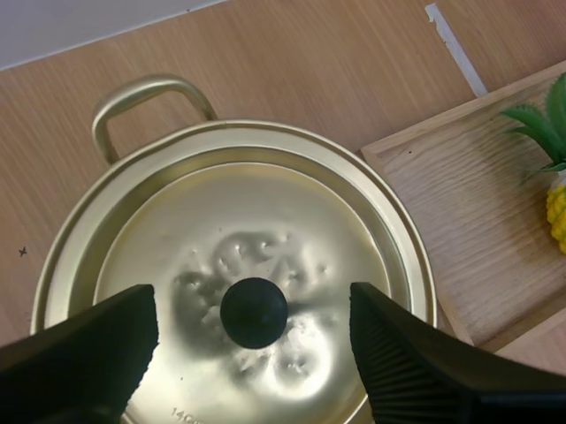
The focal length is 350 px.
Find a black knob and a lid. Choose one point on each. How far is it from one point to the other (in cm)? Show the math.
Black knob: at (254, 311), depth: about 12.3 cm
Lid: at (240, 213), depth: about 15.5 cm
Gap in the image plane: about 3.6 cm
Depth gap = 15.5 - 12.3 = 3.2 cm
Straight-line distance = sqrt(gap in the image plane^2 + depth gap^2) = sqrt(3.6^2 + 3.2^2) = 4.8 cm
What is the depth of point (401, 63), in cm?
26.9
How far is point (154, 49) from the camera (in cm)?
24.1
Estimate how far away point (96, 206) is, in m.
0.145
